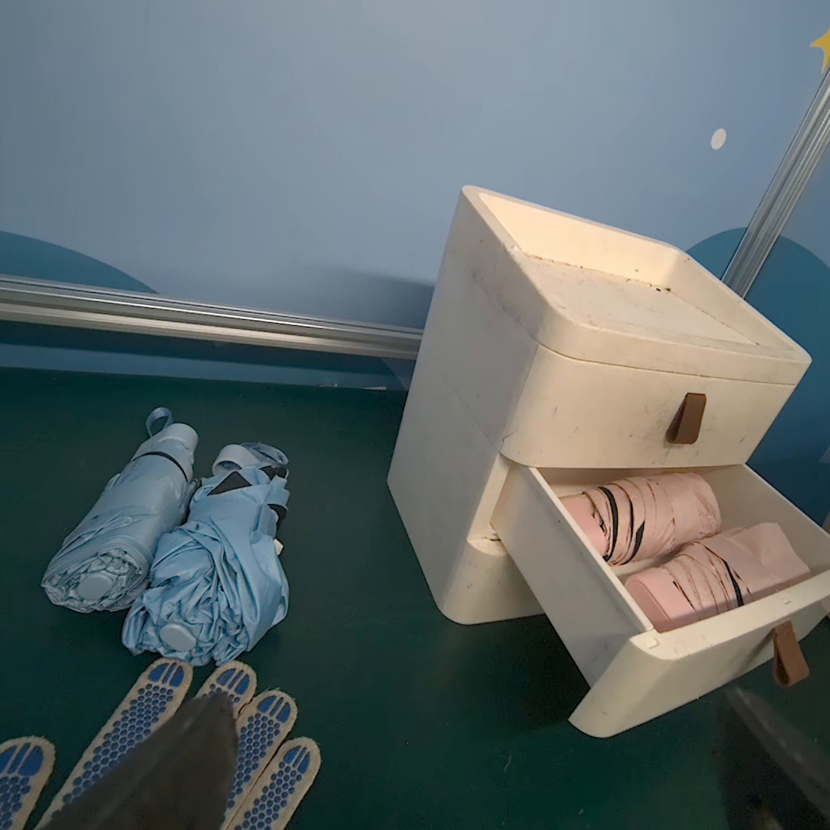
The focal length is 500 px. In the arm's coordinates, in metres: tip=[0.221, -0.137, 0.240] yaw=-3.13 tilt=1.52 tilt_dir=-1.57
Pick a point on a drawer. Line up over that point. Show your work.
Drawer: pixel (644, 668)
Where the gripper would land: below the image
Gap right in the image: about 0.119 m
Gap up in the image: about 0.101 m
Image right, in the arm's axes = (cos(yaw), sin(yaw)) = (cos(-3.13), sin(-3.13)) = (-1.000, -0.012)
Image up, in the arm's axes = (-sin(yaw), cos(yaw)) = (0.012, -1.000)
Move = gap right * image right + gap up * image up = 0.119 * (-1.000, -0.012) + 0.101 * (0.012, -1.000) = (-0.118, -0.102) m
Target = tip + move = (0.221, -0.137) + (-0.118, -0.102) = (0.103, -0.239) m
Distance to move = sqrt((-0.118)^2 + (-0.102)^2) = 0.156 m
Lined up to begin with (within 0.02 m)? 0.156 >= 0.02, so no
